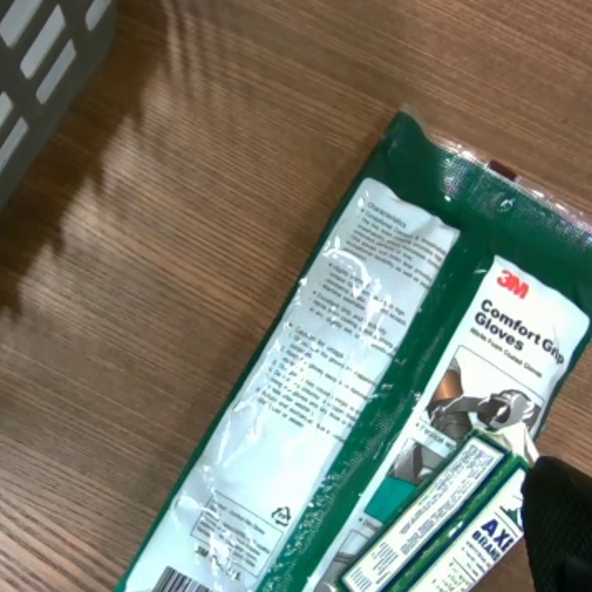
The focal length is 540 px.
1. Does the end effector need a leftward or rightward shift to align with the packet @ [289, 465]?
Right.
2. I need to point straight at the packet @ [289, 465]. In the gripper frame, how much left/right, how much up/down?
1.8cm right, 9.3cm down.
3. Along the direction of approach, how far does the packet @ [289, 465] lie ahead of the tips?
Roughly 10.6cm.
